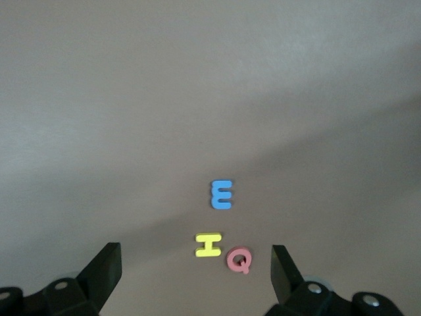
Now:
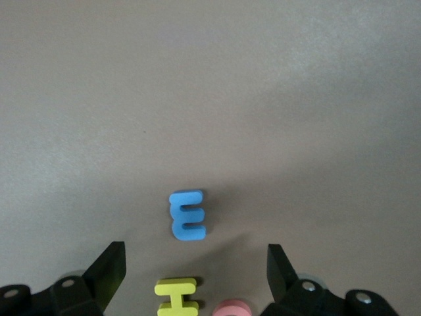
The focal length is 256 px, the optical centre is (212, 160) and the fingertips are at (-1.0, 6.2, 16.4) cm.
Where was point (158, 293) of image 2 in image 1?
[198, 241]
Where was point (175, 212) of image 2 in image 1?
[214, 192]
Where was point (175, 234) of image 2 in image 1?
[213, 205]
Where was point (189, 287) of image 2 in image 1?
[217, 237]
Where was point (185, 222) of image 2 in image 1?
[220, 198]
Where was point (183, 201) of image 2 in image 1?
[220, 185]
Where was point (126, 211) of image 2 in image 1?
[182, 191]
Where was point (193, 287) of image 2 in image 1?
[220, 237]
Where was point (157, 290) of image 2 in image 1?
[197, 239]
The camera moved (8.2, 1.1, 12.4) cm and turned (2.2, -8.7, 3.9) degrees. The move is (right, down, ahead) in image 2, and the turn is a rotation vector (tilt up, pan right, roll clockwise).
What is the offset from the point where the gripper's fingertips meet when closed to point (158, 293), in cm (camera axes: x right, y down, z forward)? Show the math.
Same point in image 1: (198, 241)
Lens distortion: small
Without the rotation = (198, 241) rotated by (-2.2, 8.7, -3.9) degrees = (243, 252)
Parallax in x = 243 - 158 = 85 px
Pixels from centre = 243 - 212 = 31 px
Depth = (focal length × move right - pixels from centre × move ahead) / parallax = (256 × 8.2 - 31 × 12.4) / 85 = (2099.2 - 384.4) / 85 = 1714.8 / 85 = 20.2 cm
Right of the camera = (x - centre x) × depth / focal length = (158 - 212) × 20.2 / 256 = -4.3 cm
Down from the camera = (y - centre y) × depth / focal length = (293 - 160) × 20.2 / 256 = 10.5 cm
Offset = (right, down, depth) - fingertips = (-4.3, 10.5, 20.2) - (-1.0, 6.2, 16.4) = (-3.3, 4.3, 3.8) cm
Would closing now pinch that exact spot? no
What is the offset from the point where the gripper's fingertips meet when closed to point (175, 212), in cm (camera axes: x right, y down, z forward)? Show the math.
Same point in image 1: (214, 192)
Lens distortion: small
Without the rotation = (214, 192) rotated by (-2.2, 8.7, -3.9) degrees = (256, 201)
Parallax in x = 256 - 175 = 81 px
Pixels from centre = 256 - 212 = 44 px
Depth = (focal length × move right - pixels from centre × move ahead) / parallax = (256 × 8.2 - 44 × 12.4) / 81 = (2099.2 - 545.6) / 81 = 1553.6 / 81 = 19.2 cm
Right of the camera = (x - centre x) × depth / focal length = (175 - 212) × 19.2 / 256 = -2.8 cm
Down from the camera = (y - centre y) × depth / focal length = (212 - 160) × 19.2 / 256 = 3.9 cm
Offset = (right, down, depth) - fingertips = (-2.8, 3.9, 19.2) - (-1.0, 6.2, 16.4) = (-1.8, -2.3, 2.8) cm
Would closing now pinch that exact spot? no
